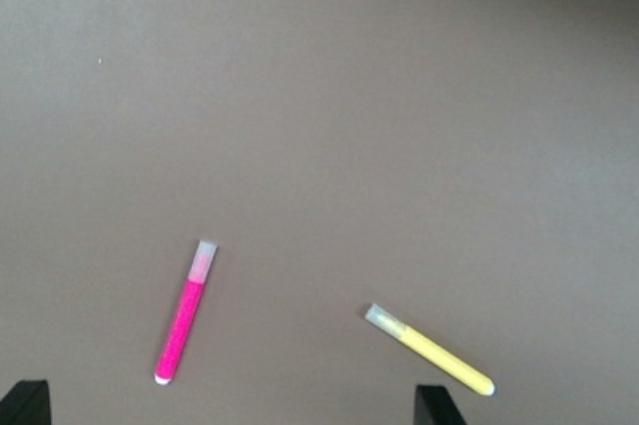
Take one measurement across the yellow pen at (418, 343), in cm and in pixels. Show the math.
Physical size ≈ 13.8 cm
Edge pixels: (366, 308), (494, 393)
Size in pixels = √((494 - 366)² + (393 - 308)²) = 154 px
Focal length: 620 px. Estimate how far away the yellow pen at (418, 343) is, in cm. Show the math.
Depth = focal length · physical size / size in pixels = 620 · 13.8 / 154 = 55.6 cm
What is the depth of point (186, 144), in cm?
55.1
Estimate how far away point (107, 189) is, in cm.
55.2
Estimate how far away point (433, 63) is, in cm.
54.9
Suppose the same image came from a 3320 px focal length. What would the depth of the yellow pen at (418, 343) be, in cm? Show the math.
Depth = focal length · physical size / size in pixels = 3320 · 13.8 / 154 = 297.5 cm
